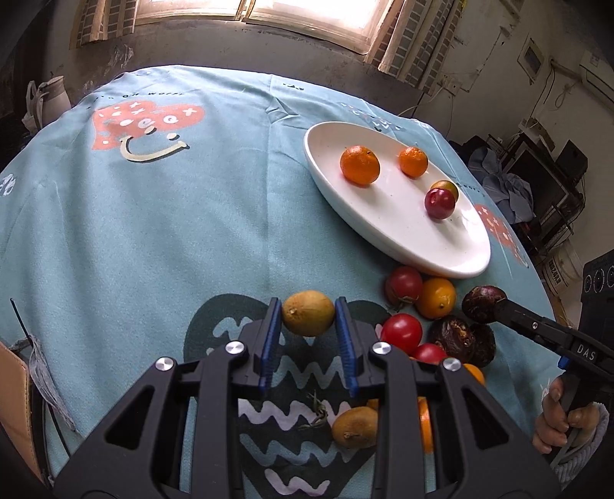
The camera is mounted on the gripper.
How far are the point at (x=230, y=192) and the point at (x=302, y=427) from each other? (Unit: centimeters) 17cm.
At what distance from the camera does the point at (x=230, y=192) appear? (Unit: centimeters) 18cm.
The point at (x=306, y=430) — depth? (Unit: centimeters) 10cm.
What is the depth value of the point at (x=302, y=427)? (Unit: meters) 0.10m.
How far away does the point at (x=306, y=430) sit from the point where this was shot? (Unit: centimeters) 10cm.
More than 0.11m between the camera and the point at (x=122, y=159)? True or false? True.
